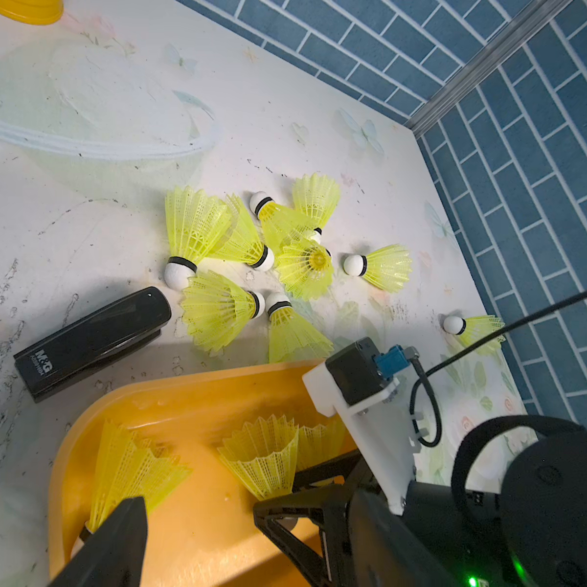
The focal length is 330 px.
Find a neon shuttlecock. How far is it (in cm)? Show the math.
Pixel: (383, 267)
Endpoints: (374, 251), (383, 289)
Span in the image = √((383 - 374)² + (289 - 251)²) = 39 px
True span ≈ 5.0 cm
Distance = focal length · true span / span in the image = 330 · 5.0 / 39 = 42.3 cm
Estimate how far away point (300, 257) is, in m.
0.365
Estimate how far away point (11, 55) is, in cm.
29.8
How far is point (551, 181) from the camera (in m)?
0.570
